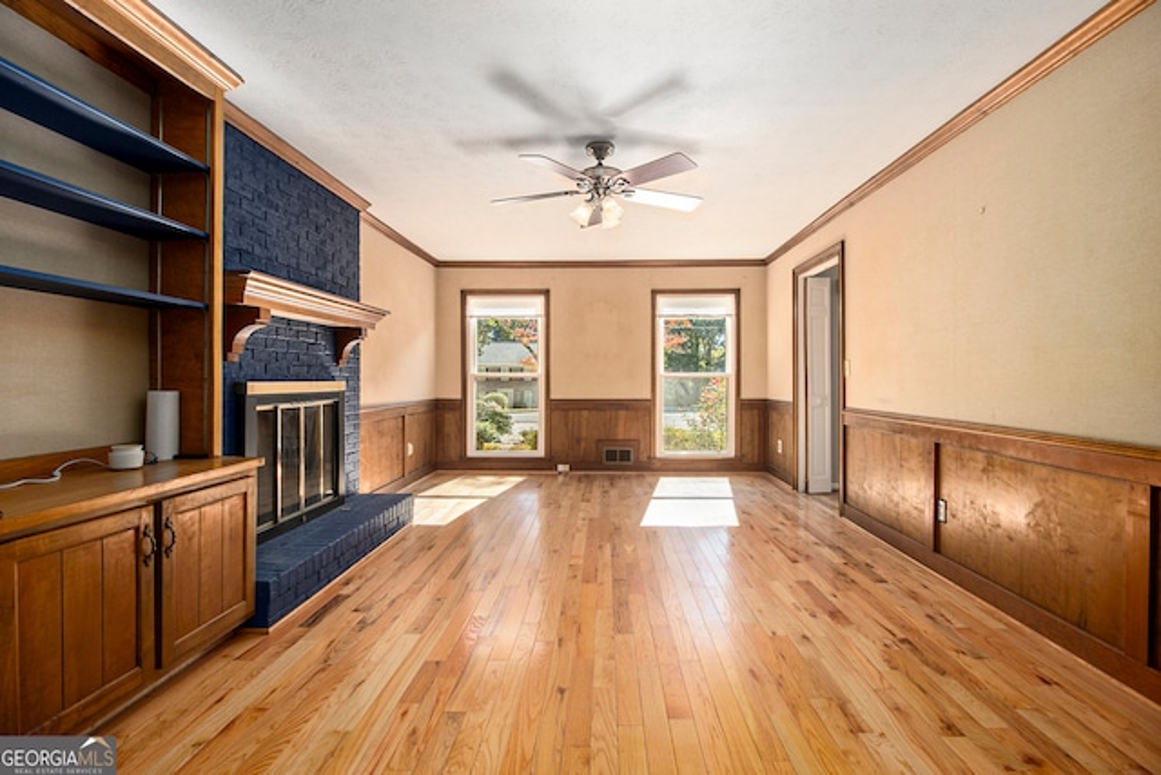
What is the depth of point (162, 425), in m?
2.43
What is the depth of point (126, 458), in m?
2.23
